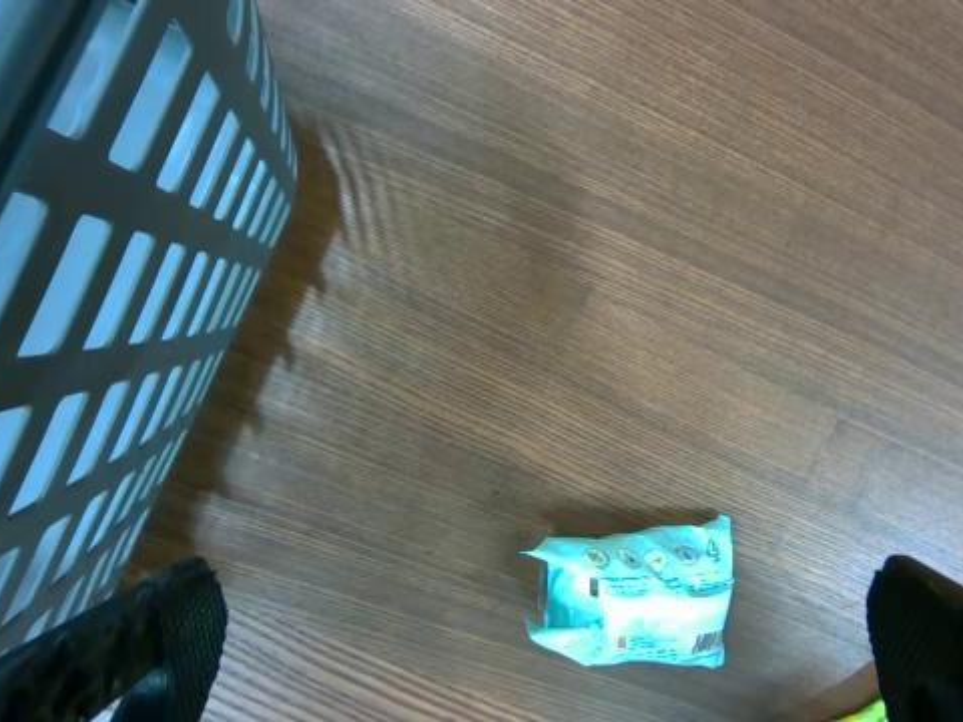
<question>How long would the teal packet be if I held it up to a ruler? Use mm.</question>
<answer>97 millimetres</answer>
